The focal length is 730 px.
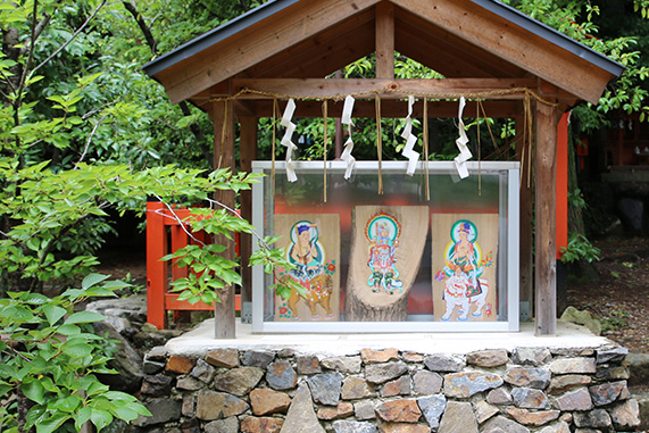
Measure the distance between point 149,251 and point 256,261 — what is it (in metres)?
1.17

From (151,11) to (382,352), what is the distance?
19.0ft

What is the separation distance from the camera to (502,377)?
471 centimetres

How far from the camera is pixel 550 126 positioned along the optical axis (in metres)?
5.06

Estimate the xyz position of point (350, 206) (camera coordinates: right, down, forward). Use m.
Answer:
(0.19, -0.07, 5.32)

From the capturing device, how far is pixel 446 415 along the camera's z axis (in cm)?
468

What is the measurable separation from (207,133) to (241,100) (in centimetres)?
314

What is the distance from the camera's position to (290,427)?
4.73m

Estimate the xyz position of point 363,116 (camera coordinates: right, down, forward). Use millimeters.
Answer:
(334, -858, 6267)

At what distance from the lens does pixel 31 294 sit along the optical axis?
370cm

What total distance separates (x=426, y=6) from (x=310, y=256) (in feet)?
6.35

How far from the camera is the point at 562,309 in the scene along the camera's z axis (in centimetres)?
921

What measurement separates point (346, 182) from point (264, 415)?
1705mm

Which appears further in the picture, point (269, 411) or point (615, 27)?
point (615, 27)

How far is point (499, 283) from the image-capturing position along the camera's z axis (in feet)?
17.2

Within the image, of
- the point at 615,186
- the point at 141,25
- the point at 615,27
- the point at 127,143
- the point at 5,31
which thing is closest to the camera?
the point at 5,31

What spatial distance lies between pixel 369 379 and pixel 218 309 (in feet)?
3.81

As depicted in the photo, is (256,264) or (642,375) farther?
(642,375)

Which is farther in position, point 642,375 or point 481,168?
point 642,375

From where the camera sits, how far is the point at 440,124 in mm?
9345

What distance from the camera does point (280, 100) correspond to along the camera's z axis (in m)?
6.22

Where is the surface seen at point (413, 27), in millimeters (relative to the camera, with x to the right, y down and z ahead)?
(677, -1438, 5528)

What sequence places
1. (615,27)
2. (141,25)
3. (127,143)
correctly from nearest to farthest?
(127,143) → (141,25) → (615,27)
